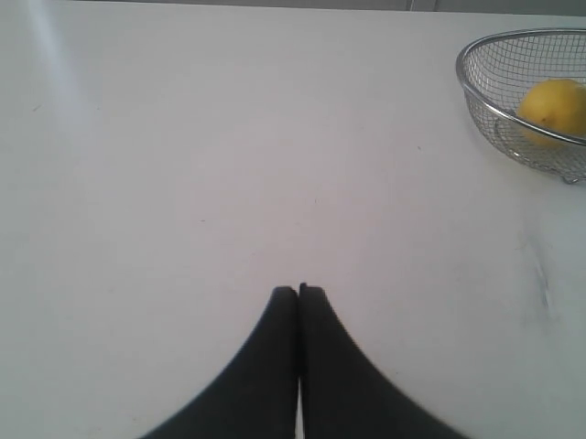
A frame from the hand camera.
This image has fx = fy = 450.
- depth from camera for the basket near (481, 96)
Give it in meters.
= 0.357
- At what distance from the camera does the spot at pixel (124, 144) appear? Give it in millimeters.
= 391
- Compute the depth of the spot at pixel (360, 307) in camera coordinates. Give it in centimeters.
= 27.2
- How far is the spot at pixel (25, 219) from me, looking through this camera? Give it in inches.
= 12.4
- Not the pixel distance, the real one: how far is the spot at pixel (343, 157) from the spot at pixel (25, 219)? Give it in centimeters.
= 24.7
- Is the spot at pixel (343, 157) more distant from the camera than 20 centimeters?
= Yes.
